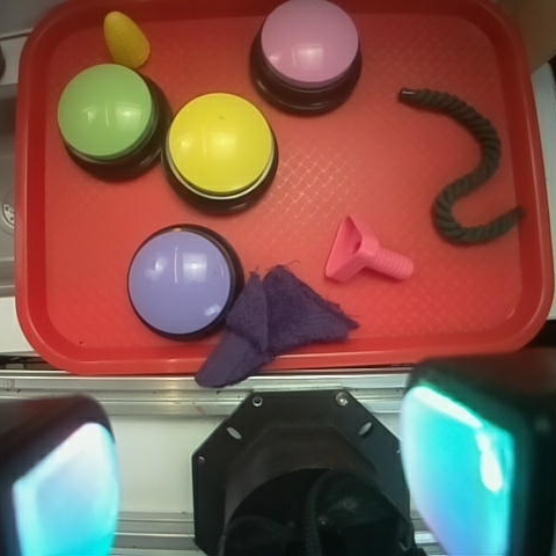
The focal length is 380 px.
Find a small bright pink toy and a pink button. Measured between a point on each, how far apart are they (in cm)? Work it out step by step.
Small bright pink toy: at (364, 254), depth ≈ 25.5 cm
Pink button: at (308, 46), depth ≈ 27.2 cm
Gap in the image plane ≈ 15.7 cm
Depth gap = 27.2 − 25.5 = 1.7 cm
Total distance = √(gap in the image plane² + depth gap²) = √(15.7² + 1.7²) = 15.8 cm
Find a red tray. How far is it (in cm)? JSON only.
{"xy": [38, 278], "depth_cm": 28.4}
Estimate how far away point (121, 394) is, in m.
0.281
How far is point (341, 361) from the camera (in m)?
0.278
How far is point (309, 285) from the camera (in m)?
0.290
